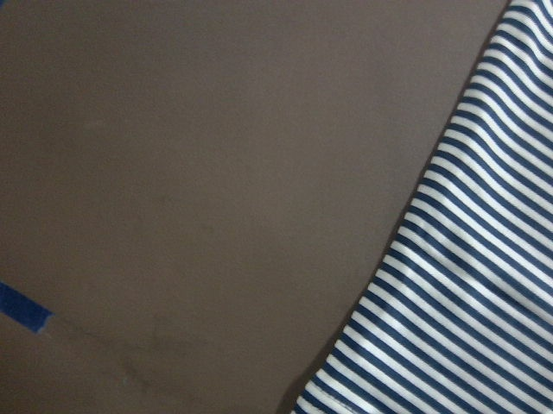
In this picture, how far from the camera is pixel 43,243? -> 170mm
how far apart pixel 415,63 and pixel 85,288 -> 172mm
Tell me the distance from the viewpoint to pixel 415,63. -> 178mm
From the camera, how far is pixel 125,167? -> 172mm
Estimate the camera's range to pixel 265,66. -> 177mm
Estimate the camera's range to pixel 143,357. -> 165mm
Camera-to-pixel 99,18 range? -> 178mm
does pixel 85,288 sit further than 100mm away from the lens
Yes or no? -> yes
